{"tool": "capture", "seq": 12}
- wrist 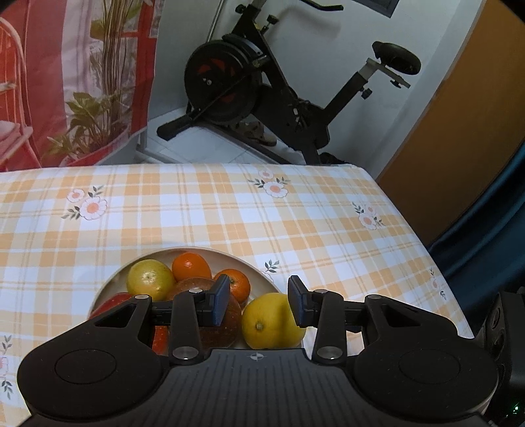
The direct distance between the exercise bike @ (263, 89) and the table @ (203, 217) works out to 38.6 in.
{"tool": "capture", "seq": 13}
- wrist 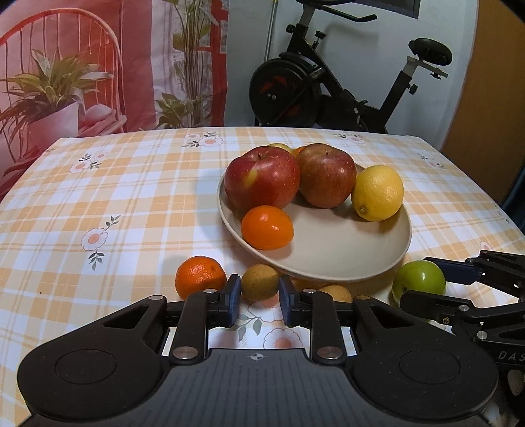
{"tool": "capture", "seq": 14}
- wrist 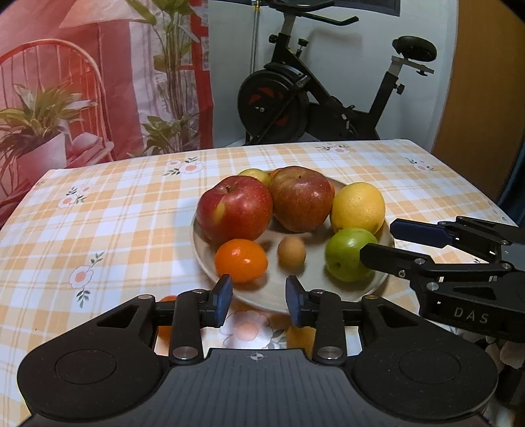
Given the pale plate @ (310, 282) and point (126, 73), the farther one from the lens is point (126, 73).
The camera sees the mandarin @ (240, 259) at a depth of 7.4 in.
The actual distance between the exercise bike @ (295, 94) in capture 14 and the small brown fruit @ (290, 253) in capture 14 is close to 45.7 in.
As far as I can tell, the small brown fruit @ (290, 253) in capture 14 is 8.0 in from the camera.
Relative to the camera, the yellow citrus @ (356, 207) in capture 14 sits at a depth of 8.4 in.
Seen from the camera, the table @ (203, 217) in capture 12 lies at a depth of 12.1 in.
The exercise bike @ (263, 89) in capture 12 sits 41.5 in from the camera.
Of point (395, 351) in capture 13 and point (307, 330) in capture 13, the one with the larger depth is point (307, 330) in capture 13.
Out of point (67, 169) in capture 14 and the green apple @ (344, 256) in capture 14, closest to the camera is the green apple @ (344, 256) in capture 14.
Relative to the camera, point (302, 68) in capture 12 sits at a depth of 43.9 in.
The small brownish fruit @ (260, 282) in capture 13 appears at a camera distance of 5.8 in.
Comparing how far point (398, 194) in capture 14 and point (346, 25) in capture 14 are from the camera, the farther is point (346, 25) in capture 14.
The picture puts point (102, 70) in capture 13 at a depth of 16.9 in.
